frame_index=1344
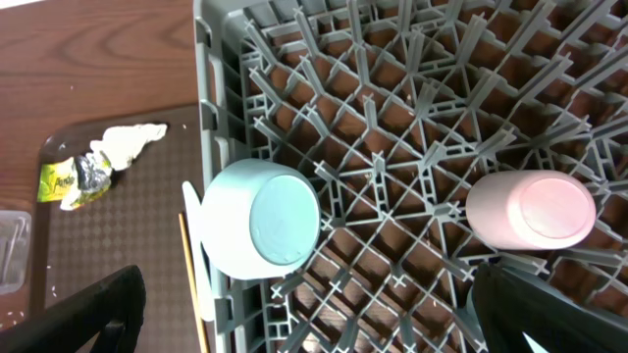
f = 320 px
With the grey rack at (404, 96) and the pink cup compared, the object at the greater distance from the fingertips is the grey rack.
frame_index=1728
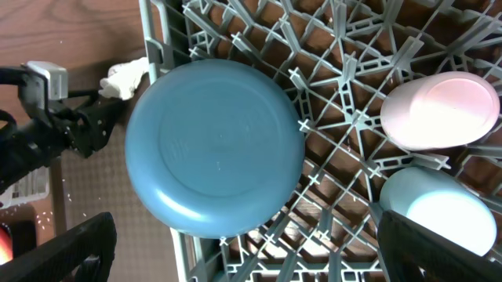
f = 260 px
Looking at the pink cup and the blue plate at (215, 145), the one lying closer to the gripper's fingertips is the blue plate.
